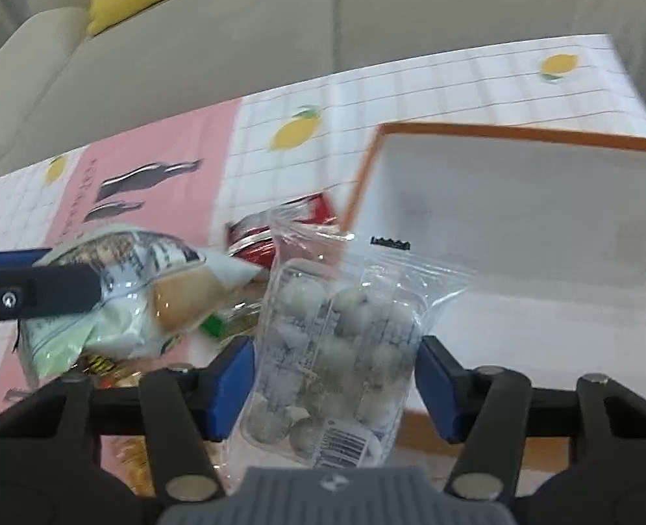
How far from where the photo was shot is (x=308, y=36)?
2.276ft

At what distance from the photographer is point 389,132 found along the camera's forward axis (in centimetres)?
35.8

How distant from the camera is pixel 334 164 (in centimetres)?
51.5

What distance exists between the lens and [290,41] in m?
0.694

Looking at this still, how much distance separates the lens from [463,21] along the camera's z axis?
1.938ft

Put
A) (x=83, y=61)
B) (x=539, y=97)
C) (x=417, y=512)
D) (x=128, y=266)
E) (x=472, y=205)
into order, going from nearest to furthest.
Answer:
(x=417, y=512) < (x=128, y=266) < (x=472, y=205) < (x=539, y=97) < (x=83, y=61)

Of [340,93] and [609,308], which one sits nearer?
[609,308]

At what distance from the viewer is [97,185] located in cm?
63.9

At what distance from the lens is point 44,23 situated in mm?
1087

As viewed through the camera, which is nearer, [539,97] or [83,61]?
[539,97]

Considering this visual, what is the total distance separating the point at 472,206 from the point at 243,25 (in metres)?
0.573

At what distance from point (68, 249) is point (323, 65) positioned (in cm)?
56.4

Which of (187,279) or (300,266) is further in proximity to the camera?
(187,279)

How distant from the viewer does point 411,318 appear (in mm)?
132

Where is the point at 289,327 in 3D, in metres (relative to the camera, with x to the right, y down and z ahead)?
(-0.009, 0.018, 0.136)

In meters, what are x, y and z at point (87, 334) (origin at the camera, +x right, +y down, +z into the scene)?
(-0.080, 0.025, 0.151)

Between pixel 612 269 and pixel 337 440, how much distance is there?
32.3 cm

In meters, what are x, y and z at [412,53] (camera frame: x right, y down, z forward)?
(0.116, -0.272, 0.591)

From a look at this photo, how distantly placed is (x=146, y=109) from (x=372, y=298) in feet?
2.302

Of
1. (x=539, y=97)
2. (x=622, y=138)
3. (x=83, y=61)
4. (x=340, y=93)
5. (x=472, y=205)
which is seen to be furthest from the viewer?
(x=83, y=61)

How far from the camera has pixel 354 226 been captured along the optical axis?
0.327 metres

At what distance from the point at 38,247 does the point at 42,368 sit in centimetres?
57.1

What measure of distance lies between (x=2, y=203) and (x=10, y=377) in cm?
38.3
